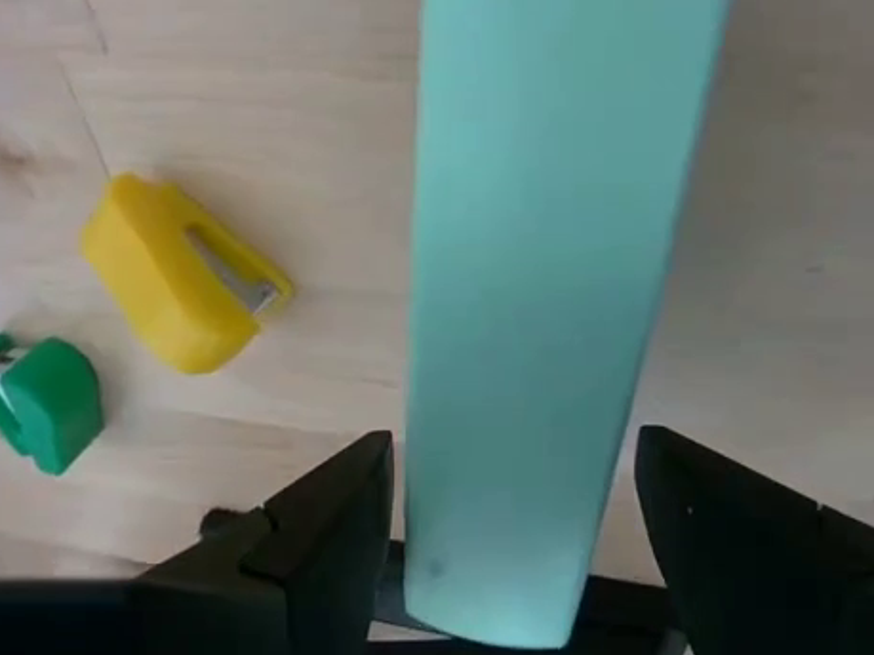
Prompt: in the image, relative to the small yellow staple remover at x=181, y=277, is the long mint-green plastic stapler at x=537, y=307 left or right?
Response: right

Prompt: Does a forward move of 30 mm take the gripper's fingertips past the small yellow staple remover at x=181, y=277? (yes/no)
Response: yes

Prompt: The long mint-green plastic stapler at x=537, y=307 stays put while the small yellow staple remover at x=181, y=277 is moved to it. Is that move closer to the camera or farther from the camera?
Response: closer

